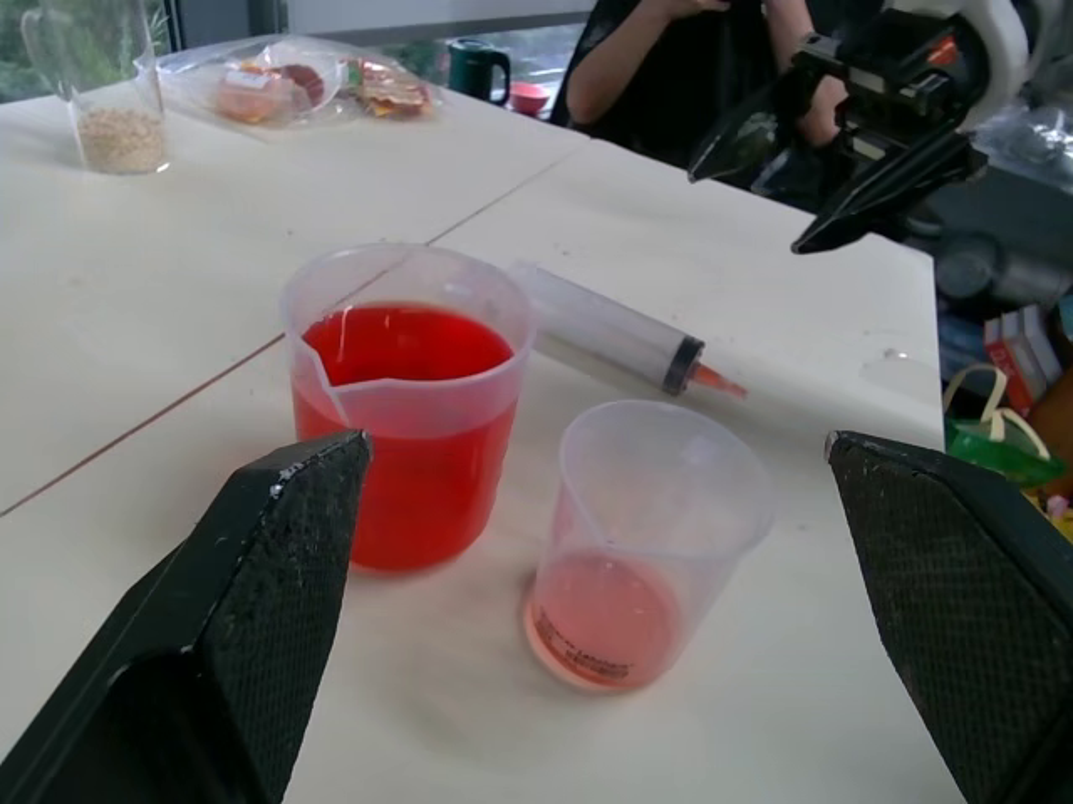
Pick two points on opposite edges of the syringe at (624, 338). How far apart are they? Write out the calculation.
Physical size: about 3.7 cm
Opposite edges: (612, 364), (637, 311)
Size in the image = sqrt((637 - 612)^2 + (364 - 311)^2) = 59 px
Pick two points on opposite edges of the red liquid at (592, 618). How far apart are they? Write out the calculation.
Physical size: about 5.7 cm
Opposite edges: (531, 599), (678, 647)
Size in the image = sqrt((678 - 531)^2 + (647 - 599)^2) = 155 px
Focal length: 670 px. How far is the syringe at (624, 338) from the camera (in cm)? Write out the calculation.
Depth = focal length * physical size / size in the image = 670 * 3.7 / 59 = 42.0 cm
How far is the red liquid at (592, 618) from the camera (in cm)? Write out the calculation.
Depth = focal length * physical size / size in the image = 670 * 5.7 / 155 = 24.6 cm
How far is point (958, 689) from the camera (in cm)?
7.1
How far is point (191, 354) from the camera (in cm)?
34.8
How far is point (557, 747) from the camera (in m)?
0.232
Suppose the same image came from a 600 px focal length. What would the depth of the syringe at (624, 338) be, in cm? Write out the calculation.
Depth = focal length * physical size / size in the image = 600 * 3.7 / 59 = 37.6 cm
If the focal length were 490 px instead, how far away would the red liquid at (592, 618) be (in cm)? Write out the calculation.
Depth = focal length * physical size / size in the image = 490 * 5.7 / 155 = 18.0 cm
